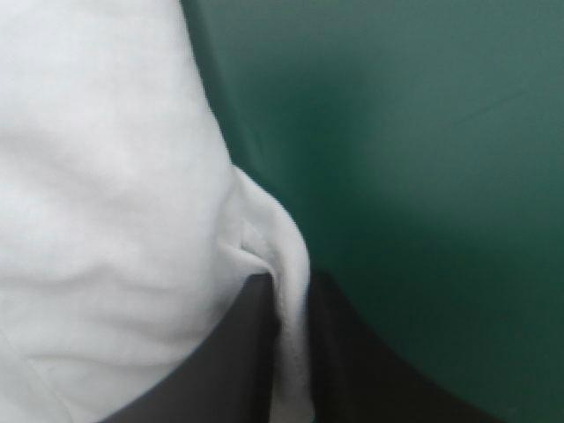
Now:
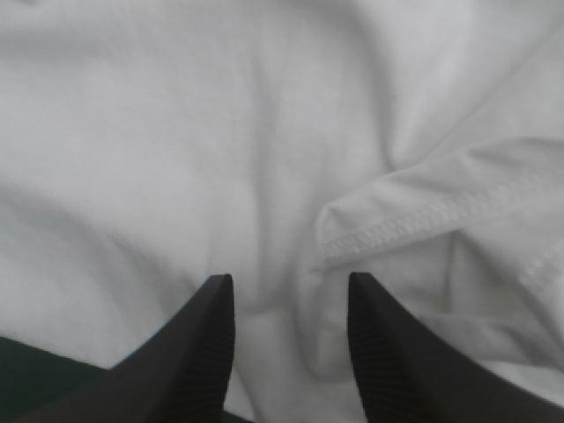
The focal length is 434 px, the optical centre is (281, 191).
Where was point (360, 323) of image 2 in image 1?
on the gripper
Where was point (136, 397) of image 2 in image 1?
on the gripper
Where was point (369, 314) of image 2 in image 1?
on the gripper
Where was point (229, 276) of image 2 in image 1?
on the gripper
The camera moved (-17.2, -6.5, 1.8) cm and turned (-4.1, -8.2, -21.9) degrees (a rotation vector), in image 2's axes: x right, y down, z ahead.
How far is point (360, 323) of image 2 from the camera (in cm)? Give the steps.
Same point in image 1: it moves with the camera, so can't triangulate
Estimated depth ≈ 10.4 cm
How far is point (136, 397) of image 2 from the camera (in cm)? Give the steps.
Same point in image 1: it moves with the camera, so can't triangulate
Estimated depth ≈ 6.6 cm
